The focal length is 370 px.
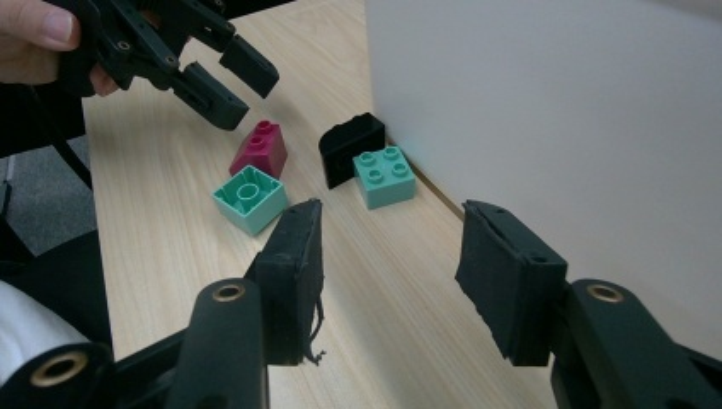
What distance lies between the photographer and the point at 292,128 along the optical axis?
0.970ft

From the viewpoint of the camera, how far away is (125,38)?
197mm

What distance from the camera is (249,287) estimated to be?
67 millimetres

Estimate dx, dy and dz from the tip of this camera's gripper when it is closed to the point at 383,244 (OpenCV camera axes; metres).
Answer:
(0.005, 0.017, 0.106)

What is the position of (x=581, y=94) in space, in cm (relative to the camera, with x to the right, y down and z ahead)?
(6.9, -3.4, 11.4)

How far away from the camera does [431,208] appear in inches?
9.19

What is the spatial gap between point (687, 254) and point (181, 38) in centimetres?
28.6

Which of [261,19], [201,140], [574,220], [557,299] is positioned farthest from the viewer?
[261,19]

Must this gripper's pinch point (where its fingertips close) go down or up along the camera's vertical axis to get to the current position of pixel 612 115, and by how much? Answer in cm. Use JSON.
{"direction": "up", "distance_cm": 3.3}

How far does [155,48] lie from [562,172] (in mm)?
208

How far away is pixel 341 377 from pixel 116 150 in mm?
252

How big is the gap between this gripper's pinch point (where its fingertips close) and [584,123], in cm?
7.1

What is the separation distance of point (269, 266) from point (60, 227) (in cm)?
130.3

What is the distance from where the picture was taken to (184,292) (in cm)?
20.6

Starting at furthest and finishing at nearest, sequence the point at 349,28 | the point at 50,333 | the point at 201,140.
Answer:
1. the point at 349,28
2. the point at 201,140
3. the point at 50,333

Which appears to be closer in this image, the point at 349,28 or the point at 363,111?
the point at 363,111

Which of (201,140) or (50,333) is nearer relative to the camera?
(50,333)

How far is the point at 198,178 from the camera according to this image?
0.27 metres

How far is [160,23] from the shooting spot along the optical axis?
23.8 cm

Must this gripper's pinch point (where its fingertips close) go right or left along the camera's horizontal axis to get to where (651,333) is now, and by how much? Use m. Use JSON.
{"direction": "right", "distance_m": 0.037}

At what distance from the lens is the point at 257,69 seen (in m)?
0.25

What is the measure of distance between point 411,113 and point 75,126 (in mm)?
1211

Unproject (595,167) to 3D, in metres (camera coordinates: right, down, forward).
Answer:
(0.078, -0.012, 0.123)

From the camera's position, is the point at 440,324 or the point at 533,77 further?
the point at 440,324

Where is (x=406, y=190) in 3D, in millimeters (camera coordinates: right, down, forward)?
(29, -9, 232)

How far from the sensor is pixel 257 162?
23.9 cm

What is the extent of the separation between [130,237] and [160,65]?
10.9 cm
